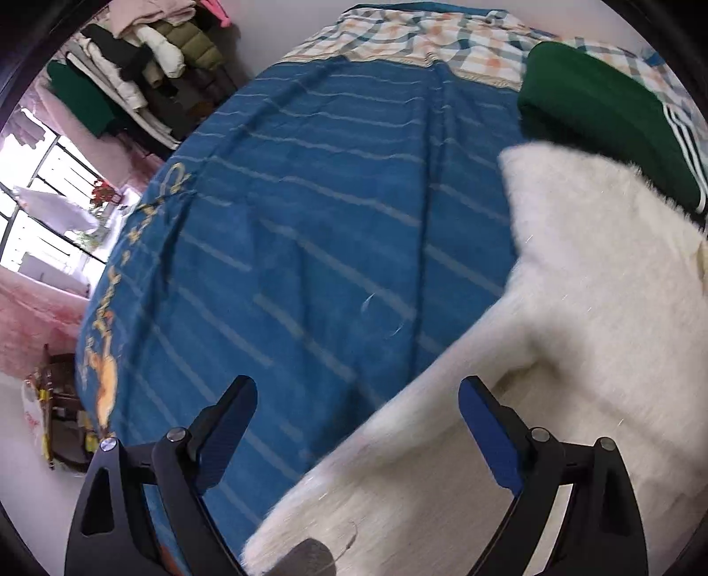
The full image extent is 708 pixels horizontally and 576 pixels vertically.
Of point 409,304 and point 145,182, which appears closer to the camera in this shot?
point 409,304

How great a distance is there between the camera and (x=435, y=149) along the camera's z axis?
0.848 feet

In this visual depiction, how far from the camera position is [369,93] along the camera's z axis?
0.335 meters

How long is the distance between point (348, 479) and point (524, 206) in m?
0.240

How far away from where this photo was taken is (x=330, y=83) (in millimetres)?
381

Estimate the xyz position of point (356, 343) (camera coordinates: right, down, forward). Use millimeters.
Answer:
(0, 33, 207)

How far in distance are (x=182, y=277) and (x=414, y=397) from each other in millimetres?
296

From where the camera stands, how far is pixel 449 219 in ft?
0.738

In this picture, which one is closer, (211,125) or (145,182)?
(211,125)

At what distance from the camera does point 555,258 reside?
0.537 ft

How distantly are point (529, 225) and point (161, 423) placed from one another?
40.9 cm

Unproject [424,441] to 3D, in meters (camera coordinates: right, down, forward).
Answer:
(0.043, 0.089, 0.152)

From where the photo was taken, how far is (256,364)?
8.80 inches

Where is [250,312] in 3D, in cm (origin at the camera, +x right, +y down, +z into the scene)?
(-9.9, 1.1, 24.3)

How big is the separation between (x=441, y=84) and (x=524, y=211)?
294mm

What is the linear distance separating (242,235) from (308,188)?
0.297 feet

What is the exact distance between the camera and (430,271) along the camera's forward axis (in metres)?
0.214

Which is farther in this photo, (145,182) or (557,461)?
(145,182)

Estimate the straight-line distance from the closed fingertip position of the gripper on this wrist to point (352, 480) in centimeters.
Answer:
8.2

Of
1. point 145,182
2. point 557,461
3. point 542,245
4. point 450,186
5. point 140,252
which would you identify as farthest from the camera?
point 145,182

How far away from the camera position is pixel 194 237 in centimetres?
30.9

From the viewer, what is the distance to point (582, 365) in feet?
0.436

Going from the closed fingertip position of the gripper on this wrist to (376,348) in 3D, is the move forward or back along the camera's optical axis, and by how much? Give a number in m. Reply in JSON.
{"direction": "forward", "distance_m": 0.071}

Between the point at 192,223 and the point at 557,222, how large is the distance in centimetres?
42.3

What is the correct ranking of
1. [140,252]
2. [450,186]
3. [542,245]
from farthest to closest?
[140,252], [450,186], [542,245]

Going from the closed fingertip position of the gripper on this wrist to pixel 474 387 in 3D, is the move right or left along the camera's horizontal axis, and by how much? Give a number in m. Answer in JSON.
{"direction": "right", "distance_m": 0.046}

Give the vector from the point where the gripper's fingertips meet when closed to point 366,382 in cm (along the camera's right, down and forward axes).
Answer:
(0.8, 2.6, 6.5)
